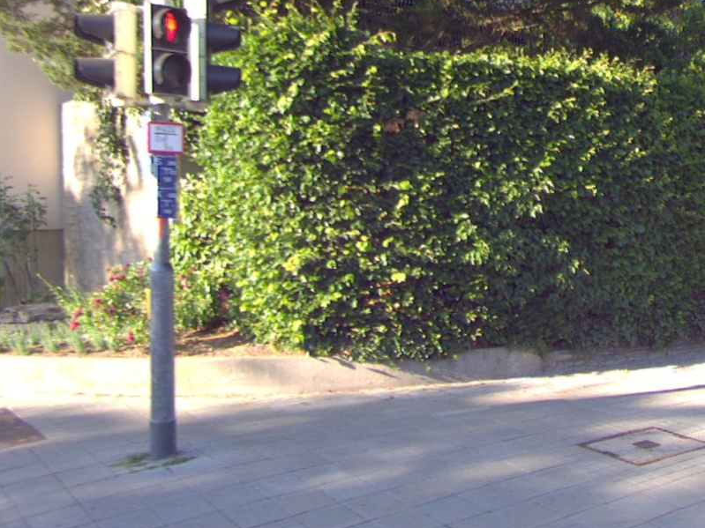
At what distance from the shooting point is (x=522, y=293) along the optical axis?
8.07 metres

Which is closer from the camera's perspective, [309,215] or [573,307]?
[309,215]

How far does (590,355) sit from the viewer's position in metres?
8.67

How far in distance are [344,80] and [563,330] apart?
320 cm

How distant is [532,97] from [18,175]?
841 cm

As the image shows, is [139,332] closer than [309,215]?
No

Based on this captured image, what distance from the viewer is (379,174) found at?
24.8 ft

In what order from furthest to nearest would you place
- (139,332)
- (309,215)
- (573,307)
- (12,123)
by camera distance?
(12,123), (139,332), (573,307), (309,215)

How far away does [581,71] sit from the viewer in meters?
7.89

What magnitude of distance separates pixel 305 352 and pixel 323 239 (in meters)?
0.96

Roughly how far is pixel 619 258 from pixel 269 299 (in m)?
3.46

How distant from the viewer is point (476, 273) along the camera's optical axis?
7.86 metres

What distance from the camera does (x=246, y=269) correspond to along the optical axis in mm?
8132

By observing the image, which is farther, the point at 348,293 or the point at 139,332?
the point at 139,332

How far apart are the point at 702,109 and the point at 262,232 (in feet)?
15.3

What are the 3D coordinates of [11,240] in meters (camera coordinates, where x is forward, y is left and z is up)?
(12.19, 4.59, 0.31)

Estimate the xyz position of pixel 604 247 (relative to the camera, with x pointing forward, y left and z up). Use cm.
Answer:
(840, -247, 16)

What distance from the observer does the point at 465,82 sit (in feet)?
24.8

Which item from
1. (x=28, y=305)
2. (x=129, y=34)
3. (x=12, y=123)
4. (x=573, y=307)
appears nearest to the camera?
(x=129, y=34)

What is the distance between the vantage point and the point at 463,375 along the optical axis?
7.95 m

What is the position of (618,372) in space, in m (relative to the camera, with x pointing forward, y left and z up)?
(8.05, -2.48, -0.98)

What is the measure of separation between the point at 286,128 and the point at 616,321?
394cm

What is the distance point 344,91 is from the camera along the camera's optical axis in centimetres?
731
